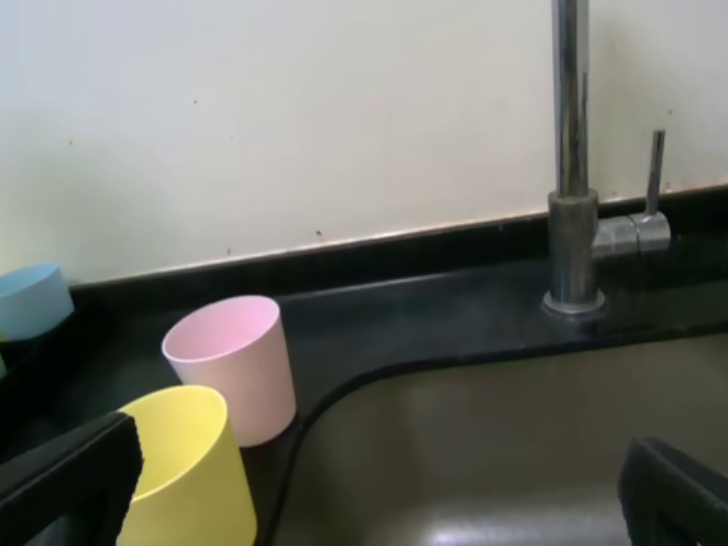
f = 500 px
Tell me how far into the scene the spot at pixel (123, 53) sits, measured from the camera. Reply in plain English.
It's 468 millimeters away.
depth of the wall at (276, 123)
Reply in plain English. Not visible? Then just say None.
Estimated at 483 millimeters.
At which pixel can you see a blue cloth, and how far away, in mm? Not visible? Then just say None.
None
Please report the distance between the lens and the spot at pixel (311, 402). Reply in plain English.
Roughly 377 millimeters.
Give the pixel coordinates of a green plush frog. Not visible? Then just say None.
None
